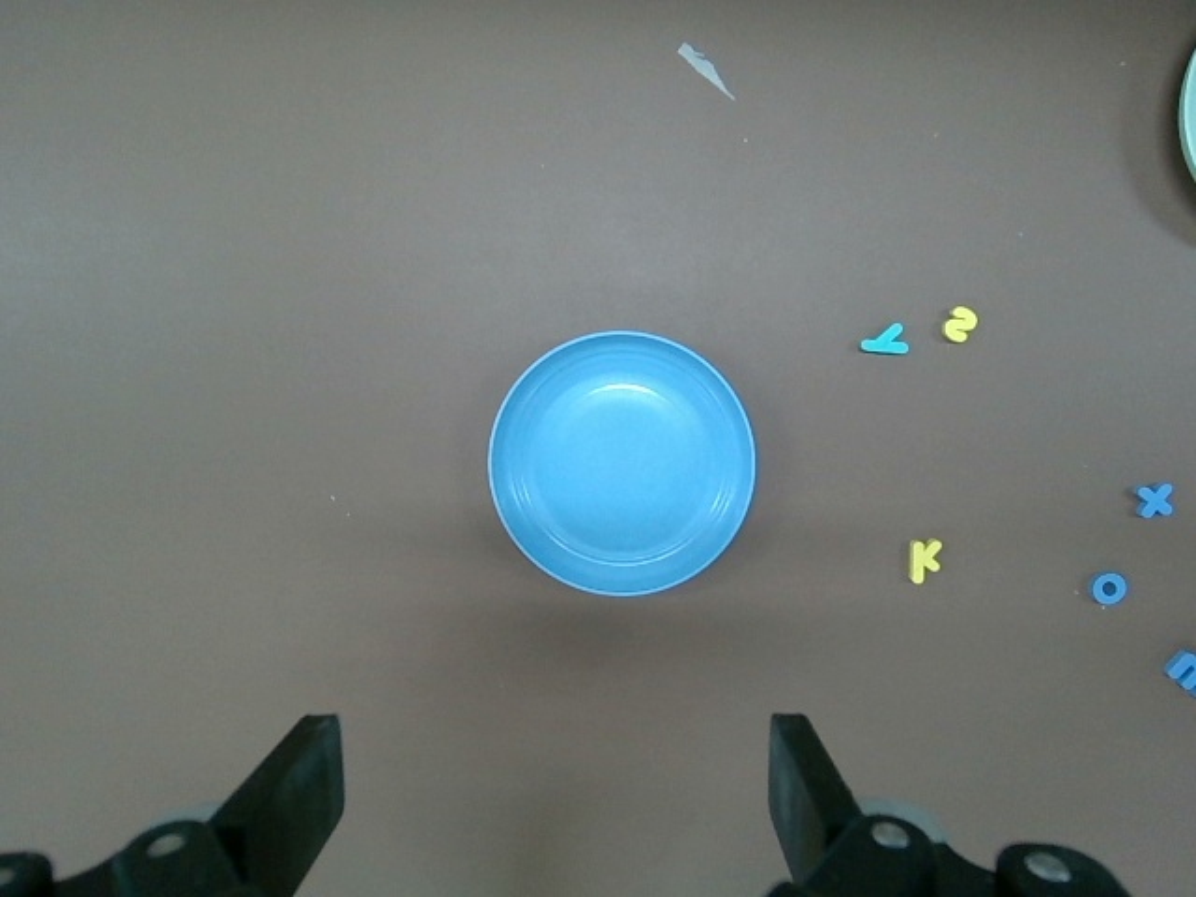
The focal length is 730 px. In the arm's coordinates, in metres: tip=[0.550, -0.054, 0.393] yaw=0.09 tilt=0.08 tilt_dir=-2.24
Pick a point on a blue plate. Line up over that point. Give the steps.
Blue plate: at (621, 440)
Where the gripper would land: (619, 462)
Offset right in the image: about 0.002 m
Offset up in the image: about 0.017 m
Image right, in the arm's axes = (cos(yaw), sin(yaw)) = (cos(0.09), sin(0.09)) = (0.996, 0.090)
Image up, in the arm's axes = (-sin(yaw), cos(yaw)) = (-0.090, 0.996)
Move = offset right * image right + offset up * image up = 0.002 * (0.996, 0.090) + 0.017 * (-0.090, 0.996) = (0.000, 0.017) m
New position = tip + move = (0.550, -0.054) + (0.000, 0.017) = (0.550, -0.037) m
Distance to move = sqrt(0.000^2 + 0.017^2) = 0.017 m
Lined up already (within 0.02 m)? 0.017 < 0.02, so yes
